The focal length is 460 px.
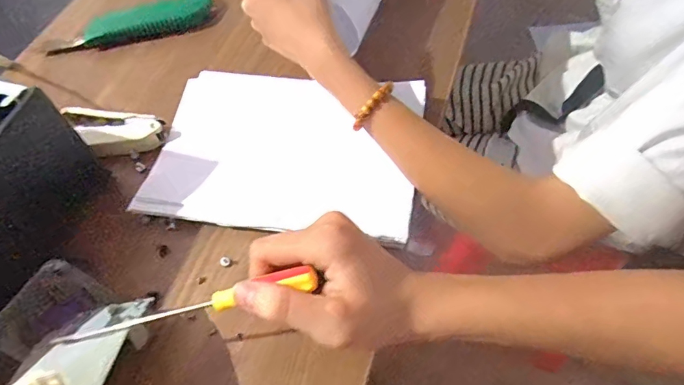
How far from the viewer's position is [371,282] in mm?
253

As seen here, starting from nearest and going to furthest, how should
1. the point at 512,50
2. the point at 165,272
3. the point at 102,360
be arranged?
the point at 102,360
the point at 165,272
the point at 512,50

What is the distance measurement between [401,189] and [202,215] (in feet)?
0.502

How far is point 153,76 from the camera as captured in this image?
475 mm

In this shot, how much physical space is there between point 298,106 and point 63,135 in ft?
0.571

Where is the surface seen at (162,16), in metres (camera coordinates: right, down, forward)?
(-0.189, -0.185, 0.482)

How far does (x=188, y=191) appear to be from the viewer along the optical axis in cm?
35.5

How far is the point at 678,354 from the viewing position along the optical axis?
0.246 metres

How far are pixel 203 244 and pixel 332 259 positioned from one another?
0.138 metres

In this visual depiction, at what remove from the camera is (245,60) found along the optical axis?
1.541 ft

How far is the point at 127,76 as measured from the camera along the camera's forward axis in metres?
0.472

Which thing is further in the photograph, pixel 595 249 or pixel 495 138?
pixel 495 138

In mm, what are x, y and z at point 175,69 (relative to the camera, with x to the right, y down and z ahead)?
(-174, -129, 477)

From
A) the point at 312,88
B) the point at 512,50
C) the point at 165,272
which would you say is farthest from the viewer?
the point at 512,50

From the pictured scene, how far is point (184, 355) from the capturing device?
314 millimetres

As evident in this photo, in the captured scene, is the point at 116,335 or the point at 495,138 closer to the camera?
the point at 116,335

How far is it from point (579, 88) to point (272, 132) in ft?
1.406

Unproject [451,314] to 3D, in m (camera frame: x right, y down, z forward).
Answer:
(0.064, 0.072, 0.266)

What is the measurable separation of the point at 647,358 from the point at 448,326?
109 mm

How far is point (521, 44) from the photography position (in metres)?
1.107

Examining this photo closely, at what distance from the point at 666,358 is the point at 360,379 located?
173mm

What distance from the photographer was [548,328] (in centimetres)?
26.3
